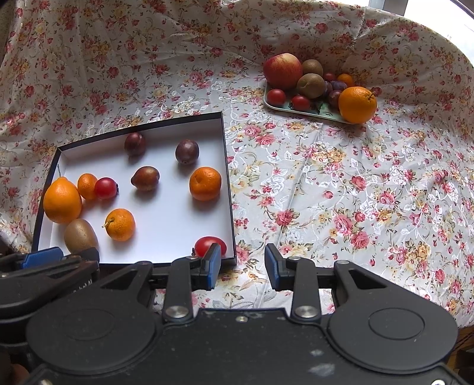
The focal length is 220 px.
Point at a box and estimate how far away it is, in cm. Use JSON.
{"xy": [170, 219], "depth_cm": 27.3}
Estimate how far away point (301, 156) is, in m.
0.318
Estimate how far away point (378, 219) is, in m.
0.265
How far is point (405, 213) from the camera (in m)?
0.267
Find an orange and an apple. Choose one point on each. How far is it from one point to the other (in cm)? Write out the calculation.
Orange: at (204, 181), depth ≈ 26.1 cm
Apple: at (283, 68), depth ≈ 33.7 cm
Difference across the image ≈ 23.4 cm
Depth difference = 33.7 − 26.1 = 7.6 cm
Distance = √(difference across the image² + depth difference²) = √(23.4² + 7.6²) = 24.6 cm
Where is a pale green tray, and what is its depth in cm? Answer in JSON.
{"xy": [321, 110], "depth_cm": 36.8}
